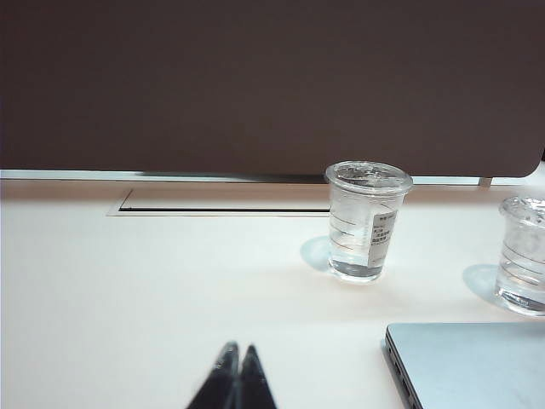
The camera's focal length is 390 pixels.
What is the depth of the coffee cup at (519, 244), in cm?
43.0
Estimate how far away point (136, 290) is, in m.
0.428
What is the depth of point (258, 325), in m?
0.384
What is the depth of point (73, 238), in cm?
52.7
